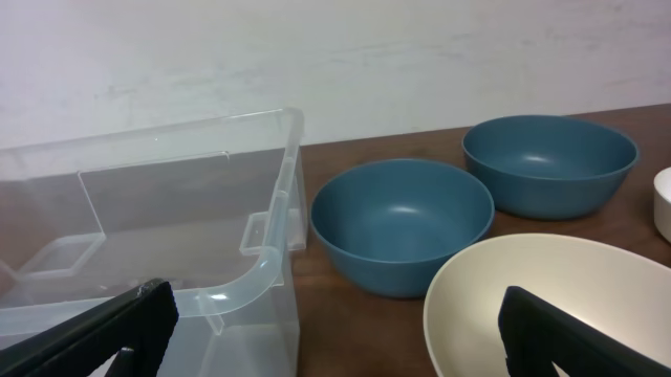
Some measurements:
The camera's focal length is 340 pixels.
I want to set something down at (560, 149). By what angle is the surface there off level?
~68°
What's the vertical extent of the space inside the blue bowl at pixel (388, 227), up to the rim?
~0.06 m
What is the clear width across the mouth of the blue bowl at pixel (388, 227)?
~0.16 m
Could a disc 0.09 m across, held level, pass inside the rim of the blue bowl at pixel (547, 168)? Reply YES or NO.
YES
